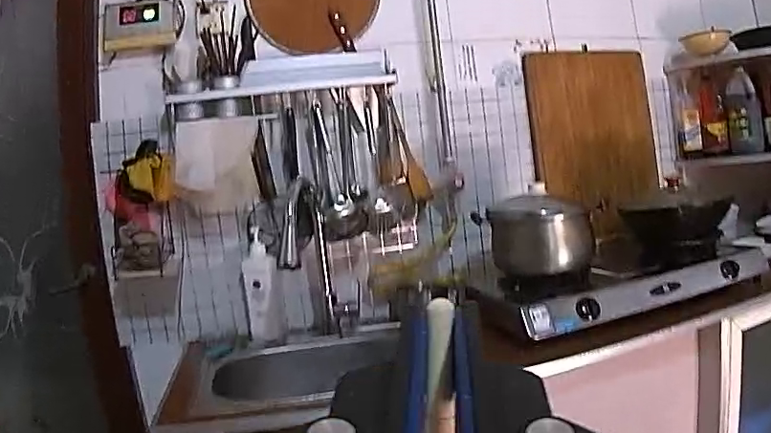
how wide would u say the pot near [541, 234] is
Answer in feet. Return JSON. -> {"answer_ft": 0.8}
